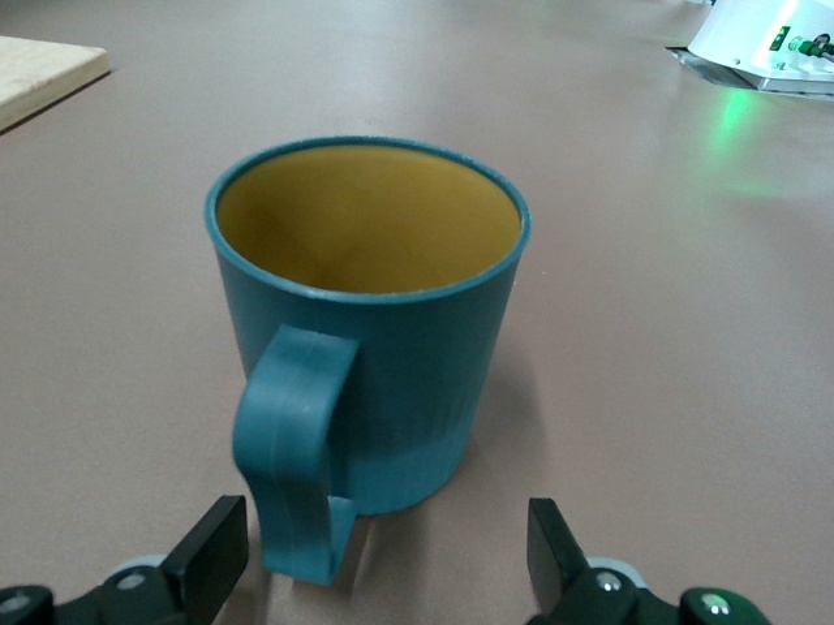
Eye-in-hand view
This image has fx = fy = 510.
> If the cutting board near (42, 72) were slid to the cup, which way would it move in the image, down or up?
down
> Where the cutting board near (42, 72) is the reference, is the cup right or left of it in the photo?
right
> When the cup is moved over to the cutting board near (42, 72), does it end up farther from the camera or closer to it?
farther
